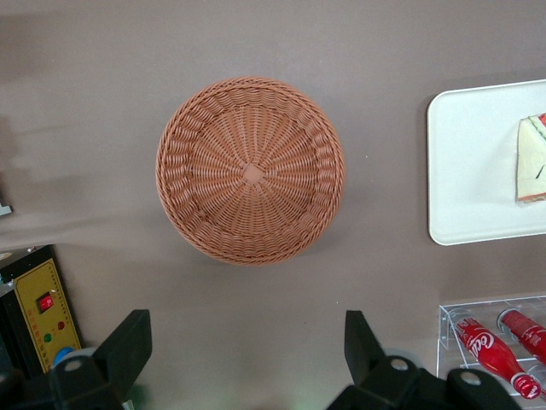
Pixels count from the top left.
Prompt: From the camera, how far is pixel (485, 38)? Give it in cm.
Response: 52.5 centimetres

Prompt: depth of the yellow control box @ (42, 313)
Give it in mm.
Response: 541 millimetres

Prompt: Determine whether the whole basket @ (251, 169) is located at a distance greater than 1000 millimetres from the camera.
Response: no

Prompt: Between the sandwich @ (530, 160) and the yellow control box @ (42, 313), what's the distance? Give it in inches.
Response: 33.2 inches

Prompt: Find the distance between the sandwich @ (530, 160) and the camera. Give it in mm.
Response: 545 millimetres

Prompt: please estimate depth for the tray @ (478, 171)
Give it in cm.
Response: 56.9 centimetres

